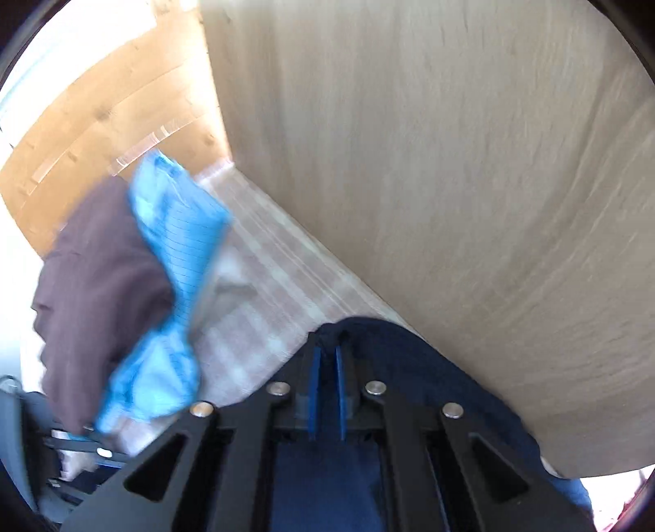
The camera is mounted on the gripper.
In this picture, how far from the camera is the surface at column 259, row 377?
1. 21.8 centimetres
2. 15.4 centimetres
2
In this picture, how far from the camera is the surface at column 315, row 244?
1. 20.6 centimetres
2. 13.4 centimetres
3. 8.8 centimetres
1
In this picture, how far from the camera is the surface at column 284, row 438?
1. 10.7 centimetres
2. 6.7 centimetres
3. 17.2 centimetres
2
